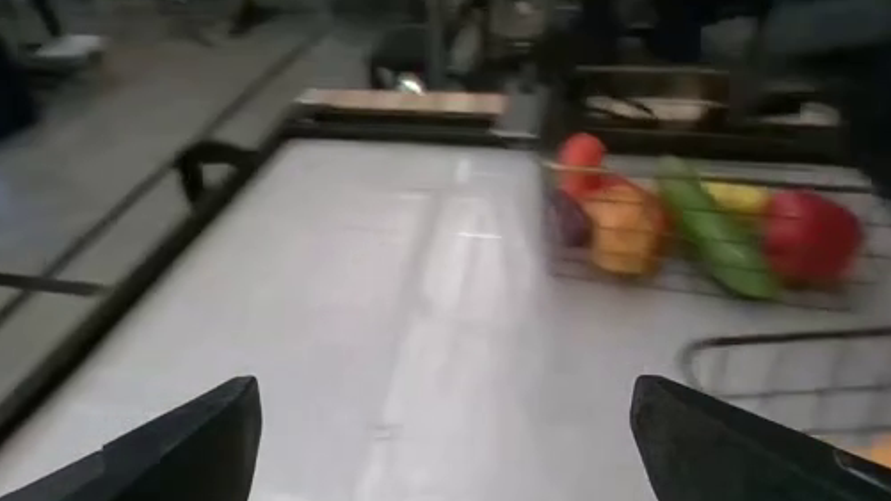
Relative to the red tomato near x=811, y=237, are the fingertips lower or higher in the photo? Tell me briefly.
In the photo, the fingertips appear lower than the red tomato near x=811, y=237.
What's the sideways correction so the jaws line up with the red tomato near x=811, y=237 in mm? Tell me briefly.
About 305 millimetres right, I think.
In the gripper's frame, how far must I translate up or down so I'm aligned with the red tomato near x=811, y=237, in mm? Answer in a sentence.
The gripper should go 43 millimetres down.
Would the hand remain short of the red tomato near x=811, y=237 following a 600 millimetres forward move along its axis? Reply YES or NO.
NO
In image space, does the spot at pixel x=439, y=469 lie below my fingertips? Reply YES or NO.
YES.
